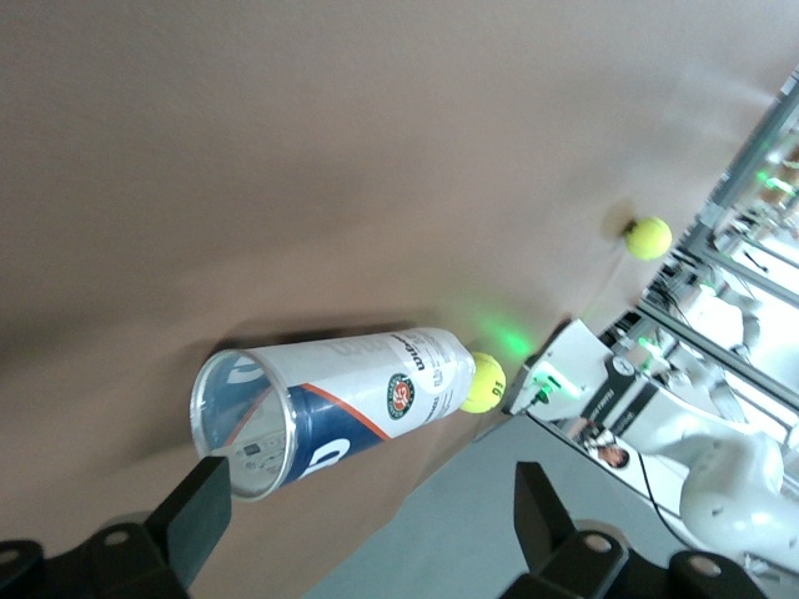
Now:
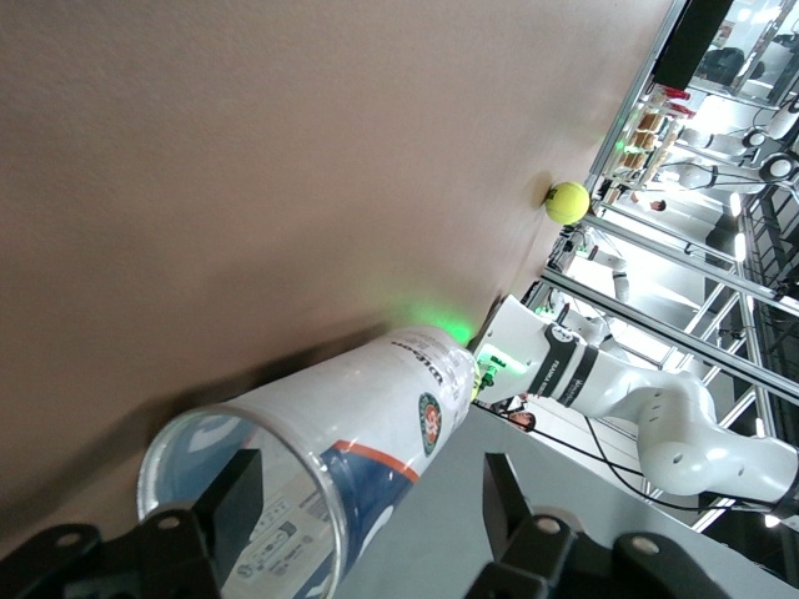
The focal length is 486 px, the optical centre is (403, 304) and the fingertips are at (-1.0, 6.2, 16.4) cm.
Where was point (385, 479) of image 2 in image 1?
[343, 420]
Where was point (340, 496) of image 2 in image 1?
[298, 420]
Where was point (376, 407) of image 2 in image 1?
[347, 371]
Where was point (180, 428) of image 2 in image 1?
[218, 365]
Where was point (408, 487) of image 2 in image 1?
[371, 435]
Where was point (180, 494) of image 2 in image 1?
[219, 414]
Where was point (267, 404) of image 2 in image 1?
[269, 353]
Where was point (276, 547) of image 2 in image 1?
[276, 459]
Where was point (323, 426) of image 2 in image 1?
[299, 373]
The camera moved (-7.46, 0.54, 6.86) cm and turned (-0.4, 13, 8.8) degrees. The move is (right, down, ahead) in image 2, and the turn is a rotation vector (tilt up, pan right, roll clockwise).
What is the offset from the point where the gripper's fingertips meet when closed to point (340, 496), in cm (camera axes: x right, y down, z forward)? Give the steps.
Same point in image 1: (298, 420)
Lens distortion: small
Corrected for the turn = (298, 420) rotated by (0.4, -13, -8.8) degrees = (196, 450)
Shift in x = 196 − 340 = -144 px
Pixels from centre = 196 − 403 = -207 px
Depth = (focal length × move right − pixels from centre × move ahead) / shift = (486 × (-7.46) − (-207) × 6.86) / (-144) = (-3625.56 − (-1420.02)) / (-144) = -2205.54 / (-144) = 15.3 cm
Right of the camera = (x − centre x) × depth / focal length = (340 − 403) × 15.3 / 486 = -2.0 cm
Down from the camera = (y − centre y) × depth / focal length = (496 − 304) × 15.3 / 486 = 6.0 cm
From the fingertips = (right, down, depth) − fingertips = (-2.0, 6.0, 15.3) − (-1.0, 6.2, 16.4) = (-1.0, -0.2, -1.1) cm
Between the fingers? yes
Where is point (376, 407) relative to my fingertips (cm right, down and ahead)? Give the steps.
Same point in image 1: (347, 371)
Lens distortion: small
Corrected for the turn = (347, 371) rotated by (0.4, -13, -8.8) degrees = (242, 388)
Shift in x = 242 − 376 = -134 px
Pixels from centre = 242 − 403 = -161 px
Depth = (focal length × move right − pixels from centre × move ahead) / shift = (486 × (-7.46) − (-161) × 6.86) / (-134) = (-3625.56 − (-1104.46)) / (-134) = -2521.1 / (-134) = 18.8 cm
Right of the camera = (x − centre x) × depth / focal length = (376 − 403) × 18.8 / 486 = -1.0 cm
Down from the camera = (y − centre y) × depth / focal length = (407 − 304) × 18.8 / 486 = 4.0 cm
From the fingertips = (right, down, depth) − fingertips = (-1.0, 4.0, 18.8) − (-1.0, 6.2, 16.4) = (0.0, -2.2, 2.4) cm
Between the fingers? no
